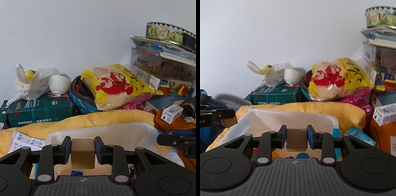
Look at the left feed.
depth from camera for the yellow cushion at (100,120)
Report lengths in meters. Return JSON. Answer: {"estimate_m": 0.474}
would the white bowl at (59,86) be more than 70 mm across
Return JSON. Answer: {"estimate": true}
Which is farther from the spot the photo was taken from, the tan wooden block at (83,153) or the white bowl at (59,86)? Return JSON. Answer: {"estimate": "white bowl"}
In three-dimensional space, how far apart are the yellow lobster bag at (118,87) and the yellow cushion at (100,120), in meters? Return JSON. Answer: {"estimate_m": 0.136}
